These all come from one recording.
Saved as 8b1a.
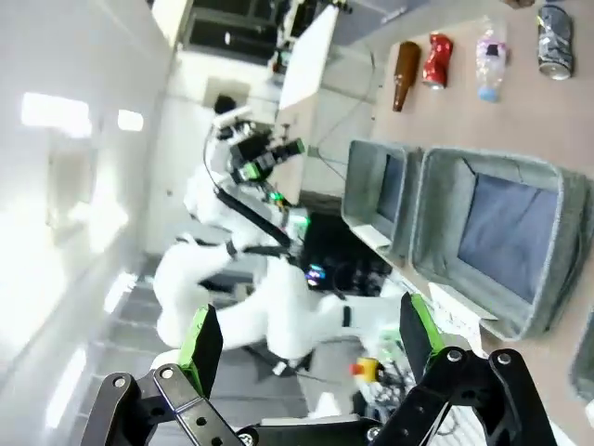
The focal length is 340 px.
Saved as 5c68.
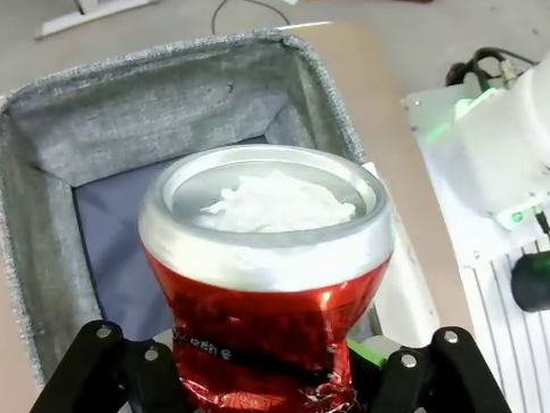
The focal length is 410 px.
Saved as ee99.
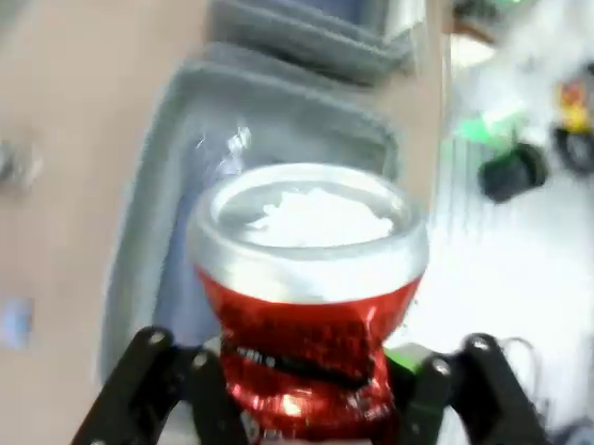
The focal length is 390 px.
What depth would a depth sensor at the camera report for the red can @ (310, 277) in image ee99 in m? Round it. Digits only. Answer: 0.09
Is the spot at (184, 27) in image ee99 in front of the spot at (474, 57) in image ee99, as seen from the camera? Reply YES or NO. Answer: YES.
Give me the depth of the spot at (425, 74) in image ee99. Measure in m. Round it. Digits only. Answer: 0.49
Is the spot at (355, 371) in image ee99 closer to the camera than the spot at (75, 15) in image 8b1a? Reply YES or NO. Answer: YES.
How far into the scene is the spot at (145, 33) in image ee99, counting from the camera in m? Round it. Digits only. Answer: 0.43
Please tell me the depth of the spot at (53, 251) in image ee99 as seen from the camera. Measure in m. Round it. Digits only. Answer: 0.36
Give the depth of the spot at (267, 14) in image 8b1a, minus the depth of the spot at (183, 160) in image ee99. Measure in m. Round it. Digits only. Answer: 4.48
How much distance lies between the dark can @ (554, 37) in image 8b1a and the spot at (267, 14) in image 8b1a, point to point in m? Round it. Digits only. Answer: 5.70
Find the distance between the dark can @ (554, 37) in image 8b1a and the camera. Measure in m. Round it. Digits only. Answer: 0.32
